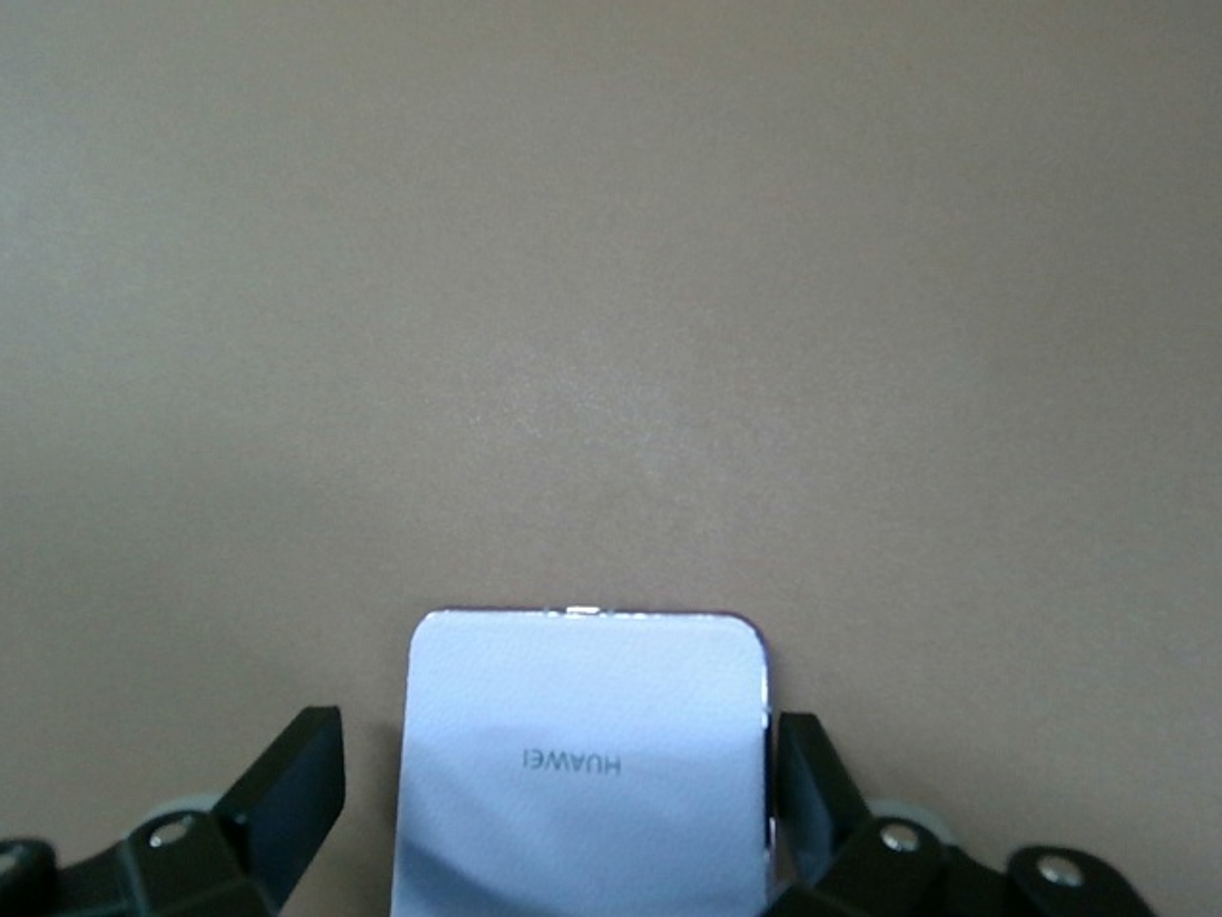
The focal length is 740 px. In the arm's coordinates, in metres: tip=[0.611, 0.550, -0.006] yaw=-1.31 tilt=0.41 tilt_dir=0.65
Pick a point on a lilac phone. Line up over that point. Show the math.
Lilac phone: at (585, 767)
Where the gripper would land: (567, 730)
Offset right in the image: about 0.007 m
Offset up in the image: about -0.006 m
Image right, in the arm's axes = (cos(yaw), sin(yaw)) = (cos(-1.31), sin(-1.31)) = (0.258, -0.966)
Image up, in the arm's axes = (-sin(yaw), cos(yaw)) = (0.966, 0.258)
Move = offset right * image right + offset up * image up = 0.007 * (0.258, -0.966) + (-0.006) * (0.966, 0.258) = (-0.004, -0.008) m
Goal = tip + move = (0.611, 0.550) + (-0.004, -0.008) = (0.607, 0.542) m
Length of the move = sqrt((-0.004)^2 + (-0.008)^2) = 0.009 m
Already lined up (within 0.02 m)? 0.009 < 0.02, so yes
